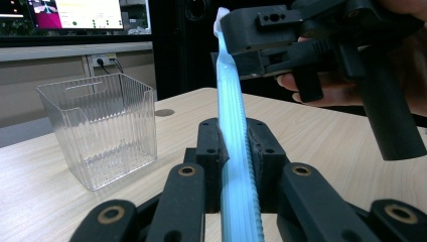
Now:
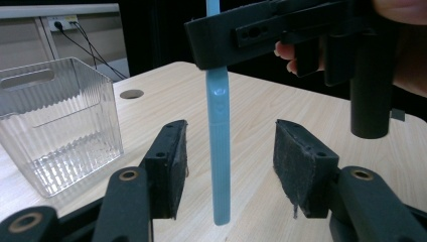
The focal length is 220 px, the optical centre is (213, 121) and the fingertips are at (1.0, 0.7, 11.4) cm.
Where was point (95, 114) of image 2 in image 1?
[134, 125]
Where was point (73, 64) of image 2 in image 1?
[120, 79]
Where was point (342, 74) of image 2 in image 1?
[359, 66]
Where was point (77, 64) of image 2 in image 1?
[123, 79]
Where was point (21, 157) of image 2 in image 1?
[75, 157]
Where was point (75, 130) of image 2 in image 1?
[118, 138]
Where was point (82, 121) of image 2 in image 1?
[124, 132]
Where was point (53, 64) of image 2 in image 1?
[105, 78]
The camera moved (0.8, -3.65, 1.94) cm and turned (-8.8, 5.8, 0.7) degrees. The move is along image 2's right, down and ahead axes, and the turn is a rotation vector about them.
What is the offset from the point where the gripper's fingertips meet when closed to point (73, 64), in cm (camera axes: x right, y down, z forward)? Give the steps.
Same point in image 1: (120, 79)
Lens distortion: small
With the camera's turn undone = (120, 79) rotated by (8.8, -5.8, -0.7) degrees = (87, 41)
Disparity in y = 41 − 64 = -23 px
Pixels from centre = 41 − 121 = -80 px
Depth = (focal length × move down − pixels from centre × move ahead) / disparity = (220 × (-3.65) − (-80) × 1.94) / (-23) = (-803 − (-155.2)) / (-23) = -647.8 / (-23) = 28.2 cm
Right of the camera ≈ -18.3 cm
Down from the camera ≈ -7.4 cm
Offset = (right, down, depth) − fingertips = (-18.3, -7.4, 28.2) − (1.0, 0.7, 11.4) = (-19.3, -8.1, 16.8) cm
If I closed now, would that point be between the fingertips? no
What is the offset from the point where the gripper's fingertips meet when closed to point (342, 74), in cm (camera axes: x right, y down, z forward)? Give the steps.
Same point in image 1: (359, 66)
Lens distortion: small
With the camera's turn undone = (359, 66) rotated by (8.8, -5.8, -0.7) degrees = (334, 31)
Disparity in y = 31 − 74 = -43 px
Pixels from centre = 31 − 121 = -90 px
Depth = (focal length × move down − pixels from centre × move ahead) / disparity = (220 × (-3.65) − (-90) × 1.94) / (-43) = (-803 − (-174.6)) / (-43) = -628.4 / (-43) = 14.6 cm
Right of the camera ≈ 8.7 cm
Down from the camera ≈ -3.2 cm
Offset = (right, down, depth) − fingertips = (8.7, -3.2, 14.6) − (1.0, 0.7, 11.4) = (7.7, -3.9, 3.2) cm
If I closed now, would that point be between the fingertips? no
